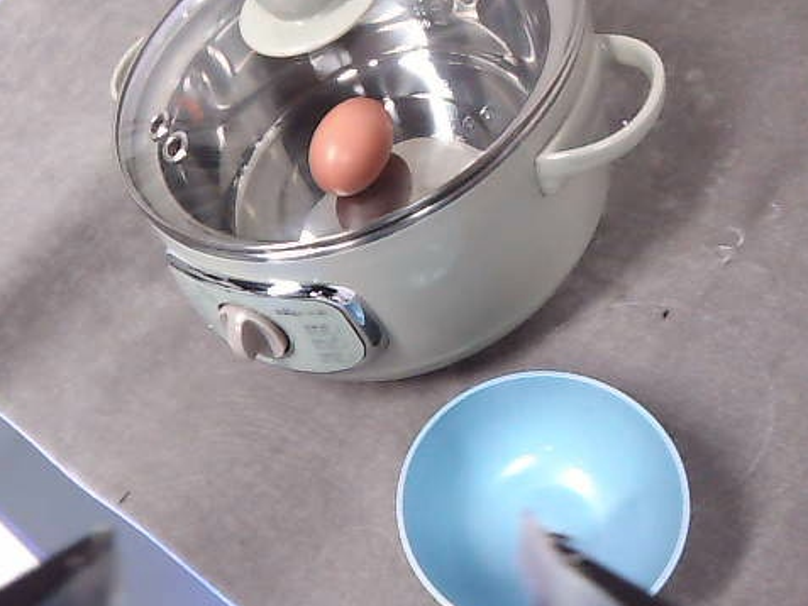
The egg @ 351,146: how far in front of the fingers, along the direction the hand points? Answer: 32.0 cm.
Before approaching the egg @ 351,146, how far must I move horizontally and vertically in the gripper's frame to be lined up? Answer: Right 1.5 cm, then up 5.1 cm.
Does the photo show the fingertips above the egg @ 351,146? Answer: No.
